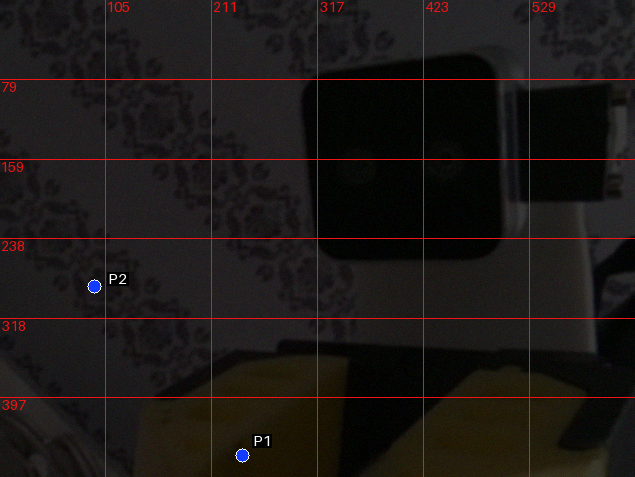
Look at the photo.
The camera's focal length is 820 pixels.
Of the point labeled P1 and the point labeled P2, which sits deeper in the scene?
the point labeled P2
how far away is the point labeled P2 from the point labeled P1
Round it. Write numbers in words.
fifty-nine centimetres
